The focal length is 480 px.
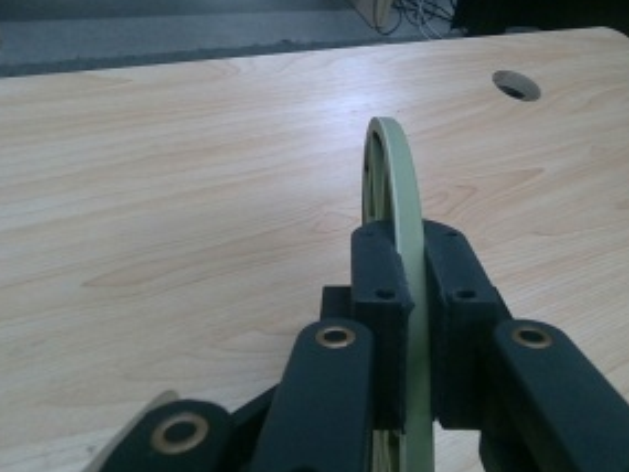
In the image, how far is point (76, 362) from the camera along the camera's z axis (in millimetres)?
225

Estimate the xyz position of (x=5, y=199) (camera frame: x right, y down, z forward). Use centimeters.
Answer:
(-16.9, -2.0, 27.6)

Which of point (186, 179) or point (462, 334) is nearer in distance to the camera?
point (462, 334)

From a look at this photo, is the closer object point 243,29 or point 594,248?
point 594,248

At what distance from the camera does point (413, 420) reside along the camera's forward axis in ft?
0.27

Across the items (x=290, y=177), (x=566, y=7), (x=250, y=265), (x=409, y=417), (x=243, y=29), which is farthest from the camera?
(x=243, y=29)

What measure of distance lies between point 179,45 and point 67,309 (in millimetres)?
1348

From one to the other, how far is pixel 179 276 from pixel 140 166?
8.7 centimetres

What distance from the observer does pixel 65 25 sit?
1394 mm

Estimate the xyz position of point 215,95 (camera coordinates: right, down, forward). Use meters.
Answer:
(-0.073, -0.104, 0.361)

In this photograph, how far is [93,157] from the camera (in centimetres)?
30.5

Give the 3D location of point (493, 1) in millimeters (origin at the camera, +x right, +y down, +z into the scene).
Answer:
(533, -701, 1380)

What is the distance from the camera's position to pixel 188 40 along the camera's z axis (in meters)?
1.44

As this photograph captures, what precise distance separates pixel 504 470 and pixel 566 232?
300 millimetres

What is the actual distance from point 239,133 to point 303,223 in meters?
0.09

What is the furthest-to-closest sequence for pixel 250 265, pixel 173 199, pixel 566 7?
1. pixel 566 7
2. pixel 173 199
3. pixel 250 265

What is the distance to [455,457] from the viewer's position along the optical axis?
0.22 meters

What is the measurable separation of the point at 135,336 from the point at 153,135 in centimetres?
14.6

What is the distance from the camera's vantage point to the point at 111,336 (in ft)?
0.77

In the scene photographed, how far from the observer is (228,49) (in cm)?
144.4

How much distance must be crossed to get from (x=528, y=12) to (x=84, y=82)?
4.778ft

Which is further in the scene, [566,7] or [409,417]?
[566,7]

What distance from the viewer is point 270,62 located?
1.313 feet
